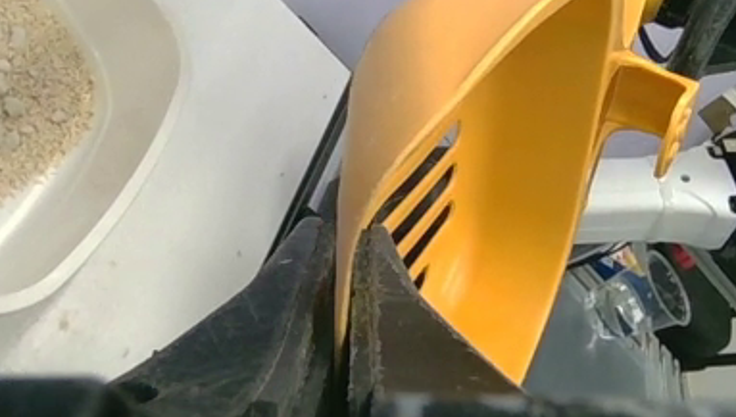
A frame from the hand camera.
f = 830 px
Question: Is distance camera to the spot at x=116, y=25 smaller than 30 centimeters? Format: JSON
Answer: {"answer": false}

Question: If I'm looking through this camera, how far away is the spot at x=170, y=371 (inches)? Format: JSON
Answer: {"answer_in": 3.3}

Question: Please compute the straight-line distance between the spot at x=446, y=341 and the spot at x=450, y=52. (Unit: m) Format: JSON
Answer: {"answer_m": 0.044}

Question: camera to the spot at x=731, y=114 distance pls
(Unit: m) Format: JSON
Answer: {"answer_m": 0.740}

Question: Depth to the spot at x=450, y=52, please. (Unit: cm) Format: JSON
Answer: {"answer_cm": 11.6}

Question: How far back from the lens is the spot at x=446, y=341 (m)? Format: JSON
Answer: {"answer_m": 0.092}

